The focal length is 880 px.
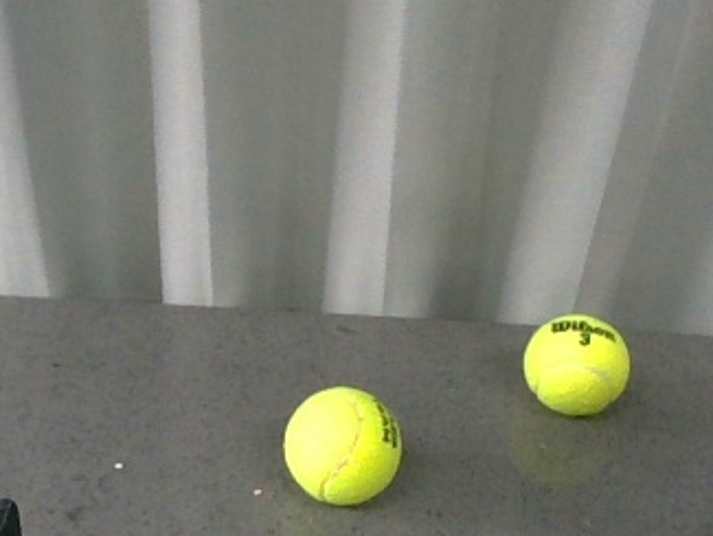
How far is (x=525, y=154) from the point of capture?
679mm

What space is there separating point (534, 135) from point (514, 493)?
27.5 centimetres

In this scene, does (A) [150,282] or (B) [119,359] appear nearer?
(B) [119,359]

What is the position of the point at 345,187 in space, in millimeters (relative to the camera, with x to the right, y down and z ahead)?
(-9, -60, 675)

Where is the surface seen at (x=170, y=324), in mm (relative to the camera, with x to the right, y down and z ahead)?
(-147, 44, 683)

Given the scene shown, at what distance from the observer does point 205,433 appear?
1.825 feet

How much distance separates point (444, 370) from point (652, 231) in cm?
20.3

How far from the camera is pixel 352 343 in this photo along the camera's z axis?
68.0cm

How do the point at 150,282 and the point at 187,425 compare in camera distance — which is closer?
the point at 187,425

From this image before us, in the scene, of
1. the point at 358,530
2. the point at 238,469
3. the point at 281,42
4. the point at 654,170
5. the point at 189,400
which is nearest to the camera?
the point at 358,530

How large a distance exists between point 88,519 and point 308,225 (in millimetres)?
310

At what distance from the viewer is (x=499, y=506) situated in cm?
52.0

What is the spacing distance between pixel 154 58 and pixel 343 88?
0.440 ft

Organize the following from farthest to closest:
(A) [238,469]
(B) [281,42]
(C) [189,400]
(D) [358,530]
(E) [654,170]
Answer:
(E) [654,170] > (B) [281,42] > (C) [189,400] > (A) [238,469] > (D) [358,530]

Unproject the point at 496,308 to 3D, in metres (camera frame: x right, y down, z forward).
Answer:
(0.116, 0.035, 0.742)

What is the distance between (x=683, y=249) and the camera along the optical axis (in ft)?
2.374

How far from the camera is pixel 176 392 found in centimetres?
59.6

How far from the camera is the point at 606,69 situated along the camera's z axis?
635 mm

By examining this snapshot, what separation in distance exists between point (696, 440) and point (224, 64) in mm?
414

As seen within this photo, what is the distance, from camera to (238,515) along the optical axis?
489 mm

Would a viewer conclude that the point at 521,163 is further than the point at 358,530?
Yes

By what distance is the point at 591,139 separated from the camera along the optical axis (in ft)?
2.155

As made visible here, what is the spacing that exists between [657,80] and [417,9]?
18.1cm
